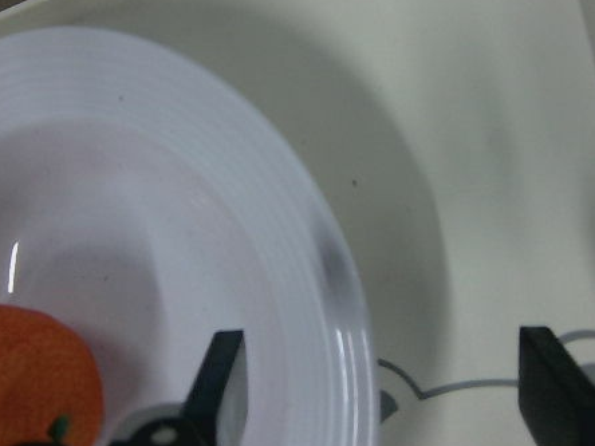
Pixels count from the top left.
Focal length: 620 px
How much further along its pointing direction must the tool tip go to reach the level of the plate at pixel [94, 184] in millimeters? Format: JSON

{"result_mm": 78}

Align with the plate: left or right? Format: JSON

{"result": "left"}

